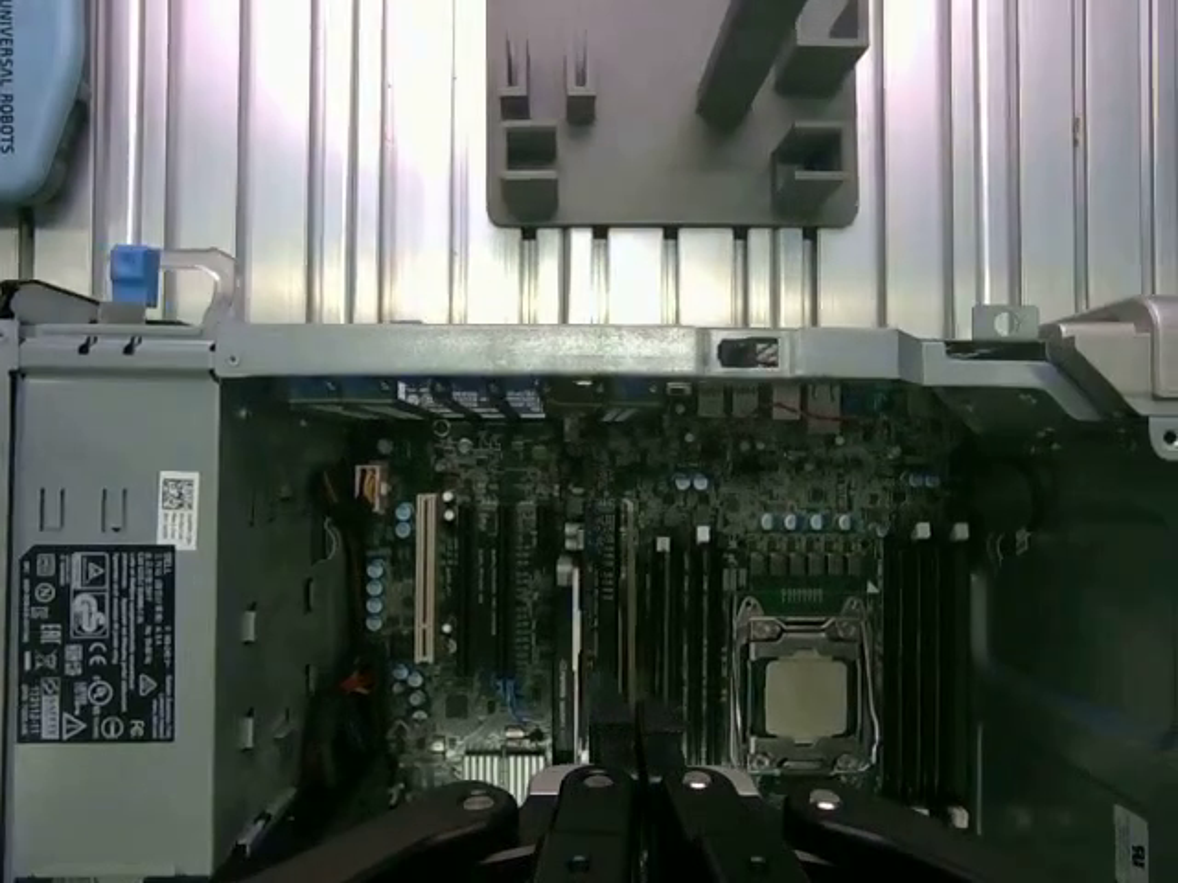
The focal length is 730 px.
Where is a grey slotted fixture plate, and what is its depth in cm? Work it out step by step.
Position in the image: (599, 142)
Edge pixels: (488, 113), (854, 113)
Apparent size = 854 − 488 = 366 px
Physical size ≈ 20.6 cm
Distance = focal length × physical size ÷ apparent size = 730 × 20.6 ÷ 366 = 41.1 cm
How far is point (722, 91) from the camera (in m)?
0.384
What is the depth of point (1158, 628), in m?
0.257
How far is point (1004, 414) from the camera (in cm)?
30.9
